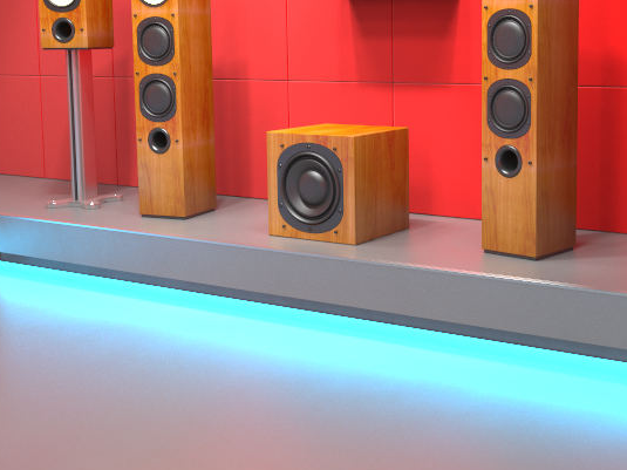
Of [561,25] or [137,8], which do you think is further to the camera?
[137,8]

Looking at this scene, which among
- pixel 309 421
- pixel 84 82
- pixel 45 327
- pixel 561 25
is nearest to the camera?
pixel 309 421

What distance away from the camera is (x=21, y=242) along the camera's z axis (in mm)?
4112

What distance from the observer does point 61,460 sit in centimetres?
241

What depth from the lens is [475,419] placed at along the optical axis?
2.56 metres

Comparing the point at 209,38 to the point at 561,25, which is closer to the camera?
the point at 561,25

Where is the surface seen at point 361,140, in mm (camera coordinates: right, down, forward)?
(157, -310, 3377)

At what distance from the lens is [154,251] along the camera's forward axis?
3.70 meters

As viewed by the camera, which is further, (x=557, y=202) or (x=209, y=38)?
(x=209, y=38)

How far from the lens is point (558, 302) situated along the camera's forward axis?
2.83m

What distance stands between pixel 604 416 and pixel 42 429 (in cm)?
136

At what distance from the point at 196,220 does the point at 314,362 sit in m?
1.08

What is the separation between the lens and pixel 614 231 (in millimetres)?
3511

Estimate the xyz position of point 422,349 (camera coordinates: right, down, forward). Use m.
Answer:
(0.33, 0.34, 3.12)

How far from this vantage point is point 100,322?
3.51 metres

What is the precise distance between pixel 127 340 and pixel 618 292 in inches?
59.4

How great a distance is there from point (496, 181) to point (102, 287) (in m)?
1.62

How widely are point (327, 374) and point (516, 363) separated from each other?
1.77ft

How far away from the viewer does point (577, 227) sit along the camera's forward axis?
11.8 ft

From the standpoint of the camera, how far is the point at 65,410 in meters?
2.71

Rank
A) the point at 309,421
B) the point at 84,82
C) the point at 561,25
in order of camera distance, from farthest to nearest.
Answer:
the point at 84,82 > the point at 561,25 > the point at 309,421

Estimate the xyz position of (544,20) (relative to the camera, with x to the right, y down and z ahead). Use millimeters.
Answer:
(682, -633, 3000)

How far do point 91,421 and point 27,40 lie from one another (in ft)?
9.69
